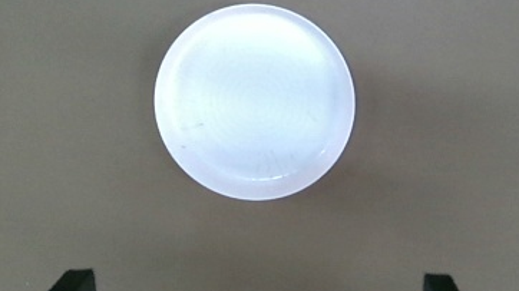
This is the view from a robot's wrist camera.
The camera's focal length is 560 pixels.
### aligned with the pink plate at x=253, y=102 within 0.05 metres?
yes

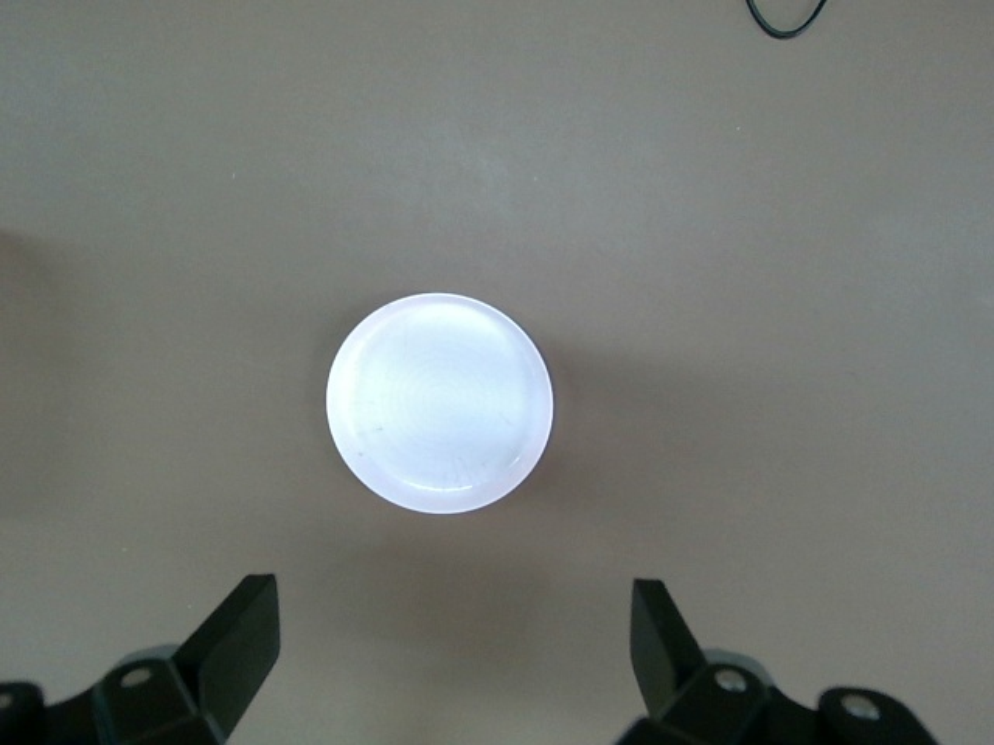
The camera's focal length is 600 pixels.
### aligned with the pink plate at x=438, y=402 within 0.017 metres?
no

